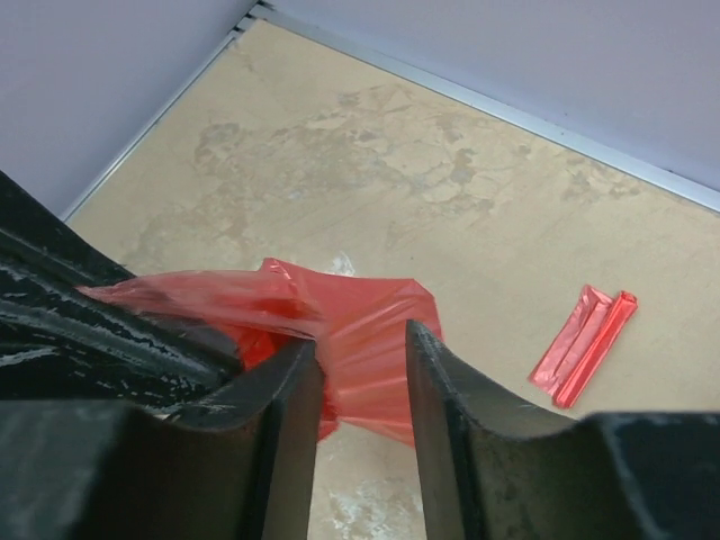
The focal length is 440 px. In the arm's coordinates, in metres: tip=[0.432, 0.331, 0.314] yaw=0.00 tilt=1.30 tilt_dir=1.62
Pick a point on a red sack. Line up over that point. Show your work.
Red sack: pixel (278, 309)
Where the gripper would land: (424, 422)
Error right in the picture ≈ -0.020 m
Error up in the picture ≈ -0.002 m
Picture right, in the arm's axes = (cos(yaw), sin(yaw)) = (cos(0.00), sin(0.00)) = (1.000, 0.000)
Picture up, in the arm's axes = (-sin(yaw), cos(yaw)) = (0.000, 1.000)
Move = error right × picture right + error up × picture up = -0.020 × (1.000, 0.000) + (-0.002) × (0.000, 1.000) = (-0.020, -0.002) m
Target = tip + move = (0.432, 0.331) + (-0.020, -0.002) = (0.412, 0.329) m
Distance to move = √((-0.020)² + (-0.002)²) = 0.02010 m
Lined up to begin with (within 0.02 m)? 0.02010 ≥ 0.02, so no
